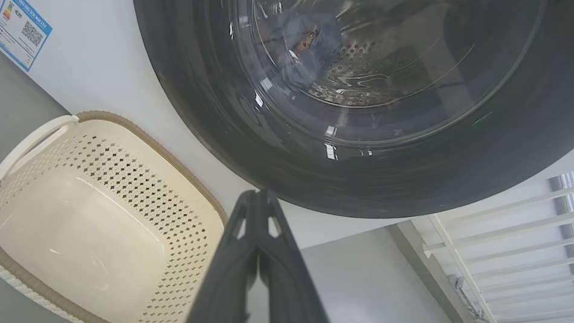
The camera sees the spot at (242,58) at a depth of 33.4 cm.
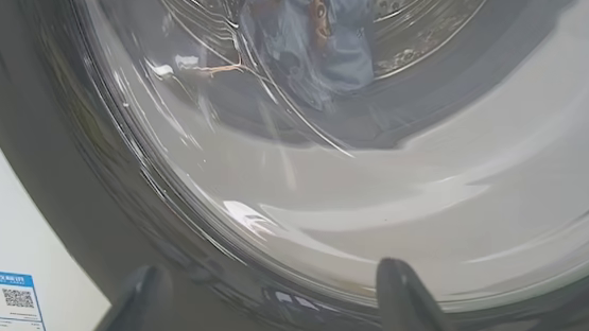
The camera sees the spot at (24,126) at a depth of 31.5 cm.
